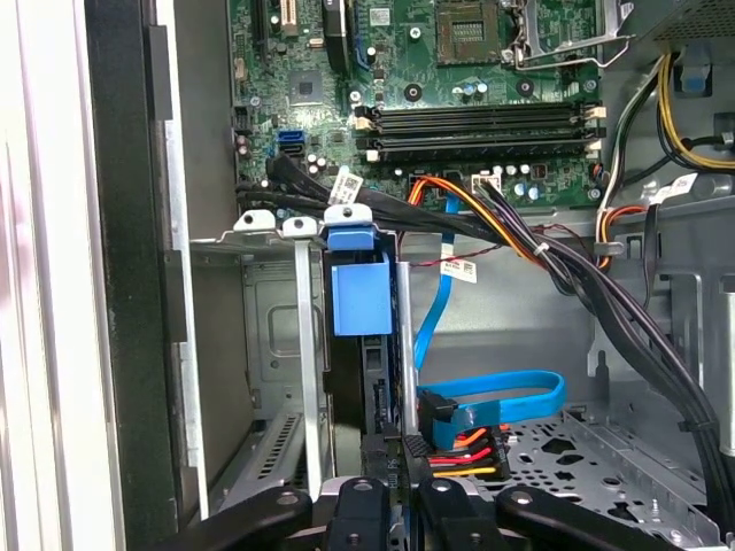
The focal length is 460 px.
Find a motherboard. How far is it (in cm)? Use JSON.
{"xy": [396, 91], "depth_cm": 30.3}
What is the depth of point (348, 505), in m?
0.10
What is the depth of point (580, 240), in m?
0.31
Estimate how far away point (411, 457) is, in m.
0.14
